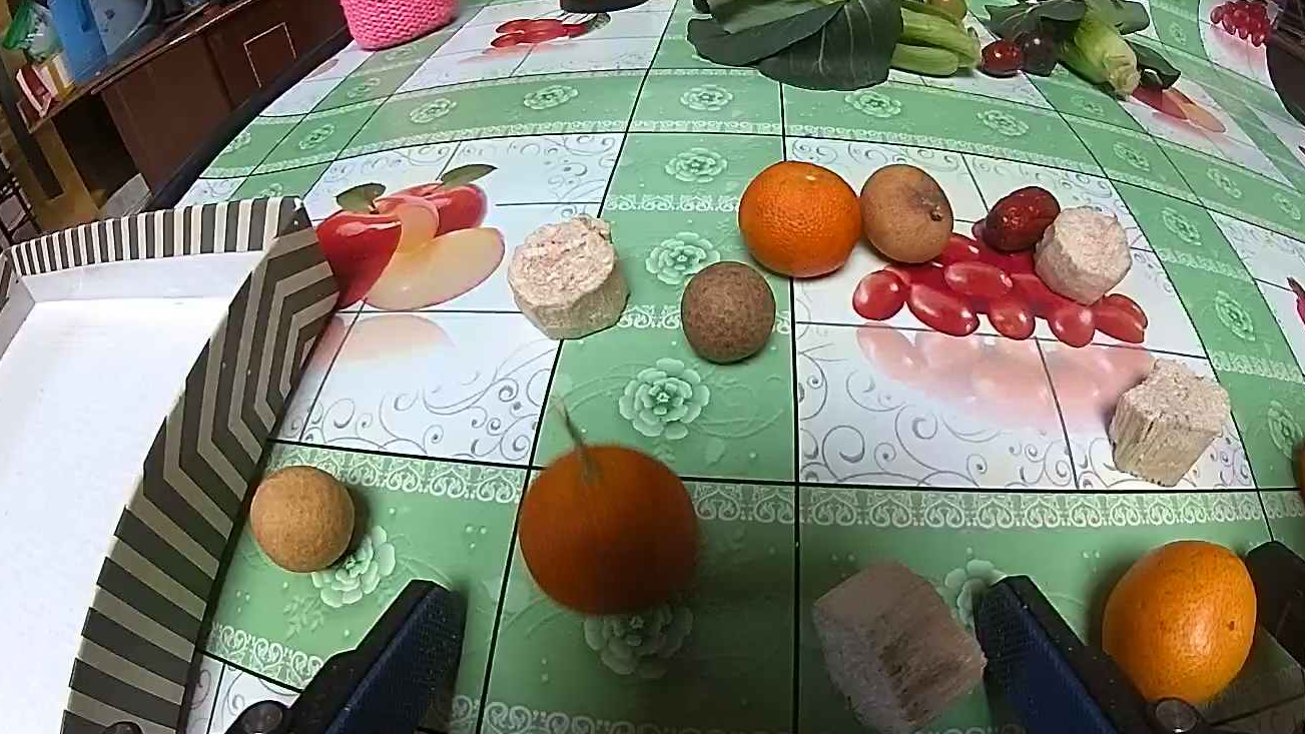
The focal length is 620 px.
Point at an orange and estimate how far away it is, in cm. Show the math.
Location: (795, 211)
Endpoints: (739, 219), (860, 219)
Size in pixels = 860 − 739 = 121 px
True size ≈ 3.1 cm
Depth = focal length × true size ÷ size in pixels = 620 × 3.1 ÷ 121 = 15.9 cm
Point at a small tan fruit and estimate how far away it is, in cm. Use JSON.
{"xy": [299, 515], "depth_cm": 10.3}
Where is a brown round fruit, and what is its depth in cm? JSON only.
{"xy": [906, 211], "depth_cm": 15.0}
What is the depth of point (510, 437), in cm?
13.5
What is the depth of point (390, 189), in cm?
19.8
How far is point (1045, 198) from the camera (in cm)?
16.1
